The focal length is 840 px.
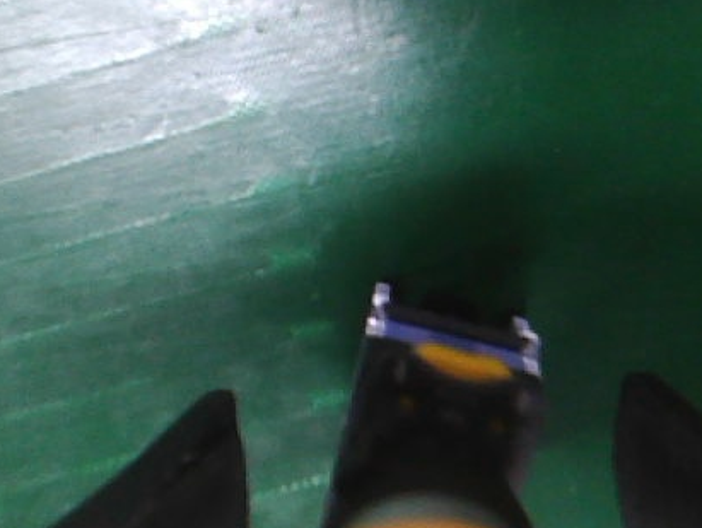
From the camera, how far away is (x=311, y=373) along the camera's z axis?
0.160m

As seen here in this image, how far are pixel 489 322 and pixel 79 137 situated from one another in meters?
0.079

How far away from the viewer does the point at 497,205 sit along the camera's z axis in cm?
14.6

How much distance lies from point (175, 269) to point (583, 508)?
91 millimetres

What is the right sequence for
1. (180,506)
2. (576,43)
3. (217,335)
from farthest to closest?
1. (217,335)
2. (576,43)
3. (180,506)

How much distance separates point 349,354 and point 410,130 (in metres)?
0.044

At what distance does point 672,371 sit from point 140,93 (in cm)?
10.7

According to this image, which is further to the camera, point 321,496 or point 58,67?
point 321,496

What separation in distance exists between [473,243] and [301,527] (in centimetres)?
6.8

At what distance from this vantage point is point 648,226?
14.5 cm

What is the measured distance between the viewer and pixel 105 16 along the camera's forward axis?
0.464 ft

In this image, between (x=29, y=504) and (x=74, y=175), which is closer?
(x=74, y=175)

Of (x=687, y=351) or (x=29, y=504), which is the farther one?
(x=29, y=504)

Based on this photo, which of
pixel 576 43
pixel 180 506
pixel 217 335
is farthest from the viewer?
pixel 217 335

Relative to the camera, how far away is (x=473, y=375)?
11.9 cm

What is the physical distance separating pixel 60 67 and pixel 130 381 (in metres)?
0.058

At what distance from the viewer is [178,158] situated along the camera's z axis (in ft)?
0.486

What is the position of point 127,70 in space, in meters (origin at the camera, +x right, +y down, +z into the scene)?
(-0.037, -0.033, 0.144)

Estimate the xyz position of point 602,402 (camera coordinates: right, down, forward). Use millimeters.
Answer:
(47, 26, 157)

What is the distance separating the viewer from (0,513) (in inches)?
6.93

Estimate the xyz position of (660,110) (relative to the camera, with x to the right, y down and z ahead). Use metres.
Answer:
(0.052, -0.026, 0.138)

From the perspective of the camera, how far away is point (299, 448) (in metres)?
0.165

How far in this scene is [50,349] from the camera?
16.3cm
